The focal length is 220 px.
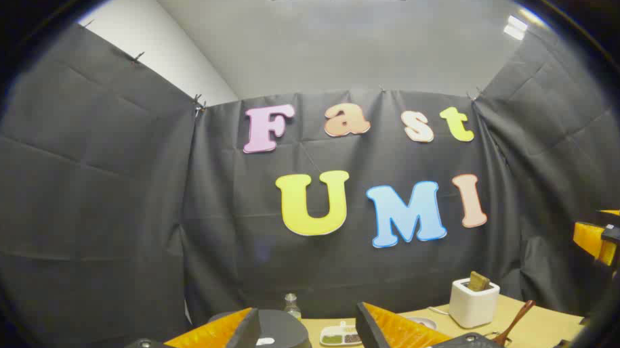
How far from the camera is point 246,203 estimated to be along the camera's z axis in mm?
1044

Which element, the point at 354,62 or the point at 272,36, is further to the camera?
the point at 354,62

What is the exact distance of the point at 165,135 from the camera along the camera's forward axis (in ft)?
3.430

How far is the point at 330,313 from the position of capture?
799 mm

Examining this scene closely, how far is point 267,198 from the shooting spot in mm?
1043

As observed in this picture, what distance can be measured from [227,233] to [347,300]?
68.7 centimetres

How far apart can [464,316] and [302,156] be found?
111.0 cm

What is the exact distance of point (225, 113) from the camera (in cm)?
134.5

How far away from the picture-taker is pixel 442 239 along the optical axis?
850 mm

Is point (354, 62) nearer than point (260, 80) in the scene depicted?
Yes

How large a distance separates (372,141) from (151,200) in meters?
1.181

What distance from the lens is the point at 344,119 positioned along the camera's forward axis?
3.918ft

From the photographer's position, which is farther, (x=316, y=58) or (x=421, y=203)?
(x=316, y=58)

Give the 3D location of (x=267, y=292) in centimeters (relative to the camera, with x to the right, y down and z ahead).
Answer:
(-20.2, 62.4, 85.3)

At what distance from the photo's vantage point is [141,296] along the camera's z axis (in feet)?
1.895

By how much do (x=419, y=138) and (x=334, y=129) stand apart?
472 mm

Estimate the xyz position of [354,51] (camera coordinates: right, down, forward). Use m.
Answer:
(0.564, -1.809, 2.340)
